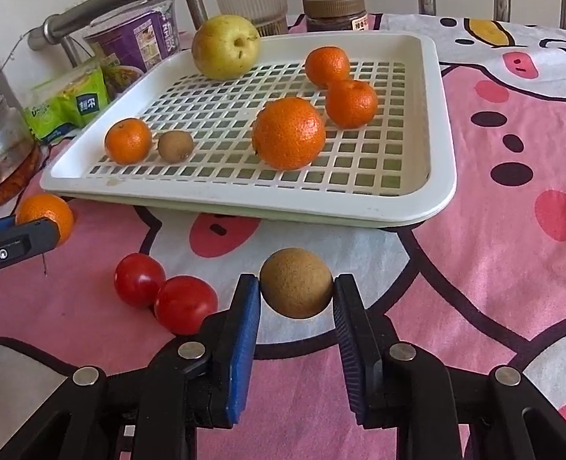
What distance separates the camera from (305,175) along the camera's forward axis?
217mm

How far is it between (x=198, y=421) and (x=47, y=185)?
0.255 m

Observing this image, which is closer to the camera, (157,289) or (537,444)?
(537,444)

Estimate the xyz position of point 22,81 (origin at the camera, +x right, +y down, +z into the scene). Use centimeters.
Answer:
(-71.6, -37.8, 69.5)

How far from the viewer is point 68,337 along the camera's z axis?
0.595 ft

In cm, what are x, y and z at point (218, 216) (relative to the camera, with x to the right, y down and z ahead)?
(-4.2, -0.8, 22.5)

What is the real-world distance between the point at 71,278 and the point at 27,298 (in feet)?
0.150

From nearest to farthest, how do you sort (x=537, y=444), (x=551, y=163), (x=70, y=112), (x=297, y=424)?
(x=537, y=444) → (x=297, y=424) → (x=551, y=163) → (x=70, y=112)

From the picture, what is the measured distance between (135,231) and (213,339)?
17.1 cm

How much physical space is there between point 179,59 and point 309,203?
1.068 ft

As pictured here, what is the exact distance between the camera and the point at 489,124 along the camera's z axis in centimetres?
23.1

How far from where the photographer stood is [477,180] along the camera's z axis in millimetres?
198

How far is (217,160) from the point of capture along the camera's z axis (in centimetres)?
24.7

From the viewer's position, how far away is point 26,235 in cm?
15.0

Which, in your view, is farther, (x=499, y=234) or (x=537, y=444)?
(x=499, y=234)

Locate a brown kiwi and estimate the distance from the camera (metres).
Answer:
(297, 283), 0.117 metres

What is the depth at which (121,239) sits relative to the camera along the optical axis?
231 millimetres

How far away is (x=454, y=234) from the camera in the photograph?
0.178 meters
